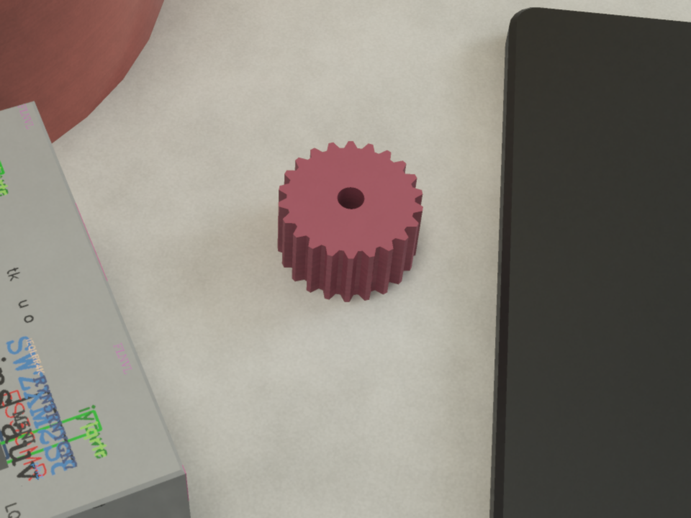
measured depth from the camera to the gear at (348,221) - 36.7 cm.
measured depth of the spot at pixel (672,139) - 39.9 cm.
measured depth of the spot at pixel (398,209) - 37.0 cm.
